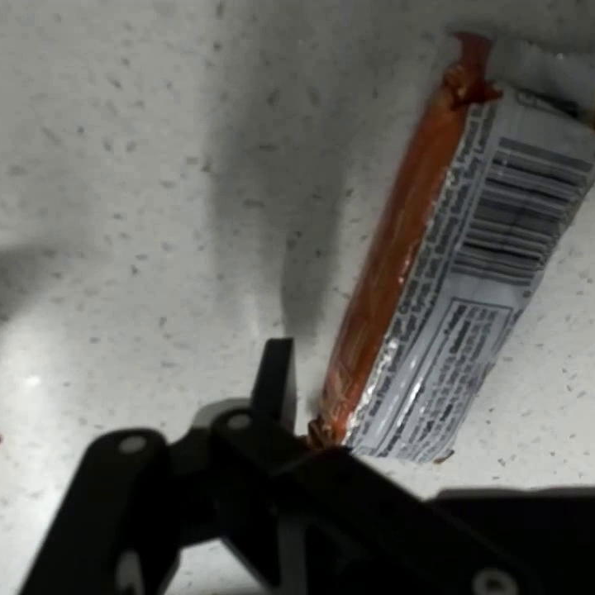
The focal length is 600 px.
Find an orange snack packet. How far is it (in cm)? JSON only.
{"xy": [447, 273], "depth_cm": 13.8}
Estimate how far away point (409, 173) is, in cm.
14.2
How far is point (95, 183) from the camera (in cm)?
13.9
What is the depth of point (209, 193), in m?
0.146
